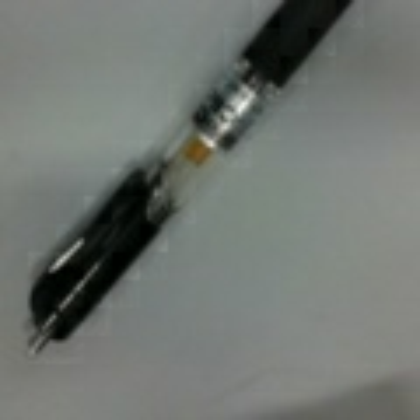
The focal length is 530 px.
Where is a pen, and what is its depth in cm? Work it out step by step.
Pixel: (78, 274)
Endpoints: (161, 151), (200, 185)
Size in the image = sqrt((200 - 161)^2 + (185 - 151)^2) = 52 px
Physical size: about 1.3 cm
Depth = focal length * physical size / size in the image = 530 * 1.3 / 52 = 13.2 cm
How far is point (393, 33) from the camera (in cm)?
12.1
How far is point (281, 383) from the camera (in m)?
0.16
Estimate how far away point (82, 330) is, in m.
0.15
